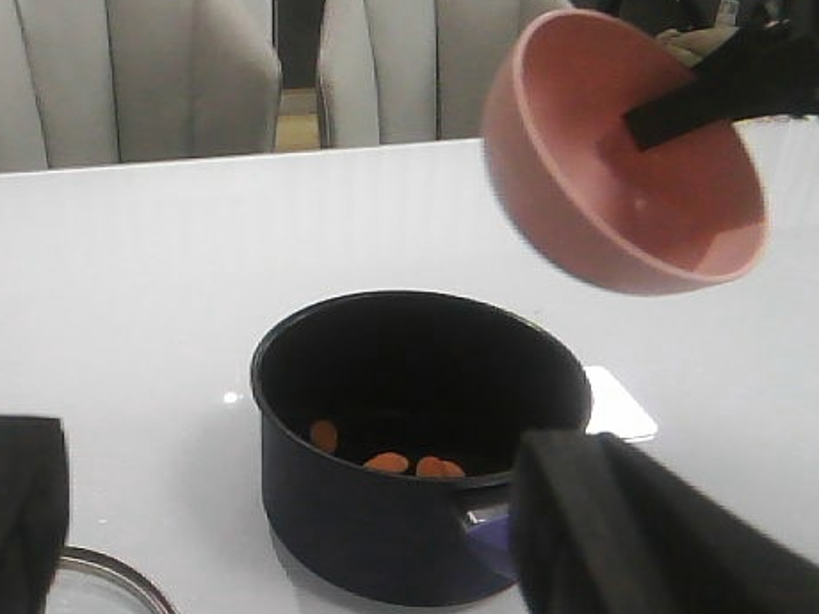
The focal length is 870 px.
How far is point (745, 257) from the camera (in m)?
0.36
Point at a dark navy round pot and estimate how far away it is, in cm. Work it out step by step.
Position in the image: (417, 372)
Edges: (329, 581), (462, 300)
Size in the image = sqrt((462 - 329)^2 + (581 - 300)^2) = 311 px
Physical size: about 17.6 cm
Distance from the camera = focal length * physical size / size in the image = 870 * 17.6 / 311 = 49.2 cm
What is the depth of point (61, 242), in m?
0.79
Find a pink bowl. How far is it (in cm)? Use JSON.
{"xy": [666, 218], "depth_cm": 40.5}
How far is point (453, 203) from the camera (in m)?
0.86
